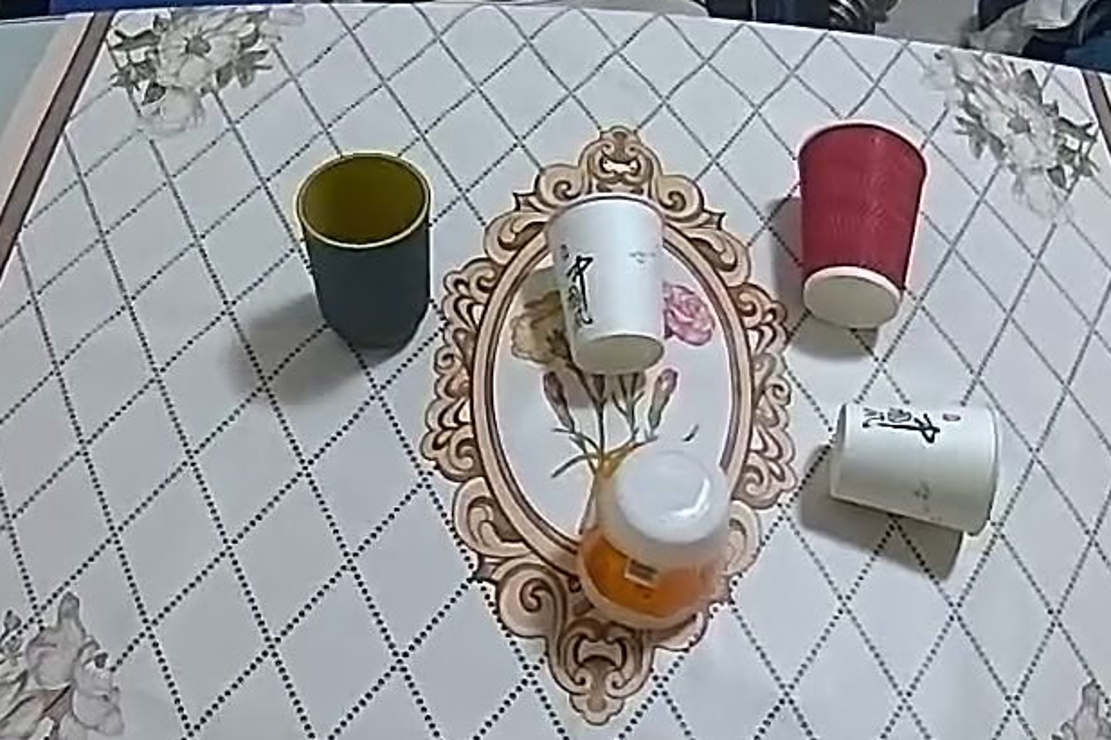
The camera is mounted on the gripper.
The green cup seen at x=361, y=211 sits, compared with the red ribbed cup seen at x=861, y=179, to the left in the photo.
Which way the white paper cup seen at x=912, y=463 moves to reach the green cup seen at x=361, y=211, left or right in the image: left.
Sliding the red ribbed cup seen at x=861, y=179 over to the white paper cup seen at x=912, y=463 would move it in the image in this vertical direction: down.
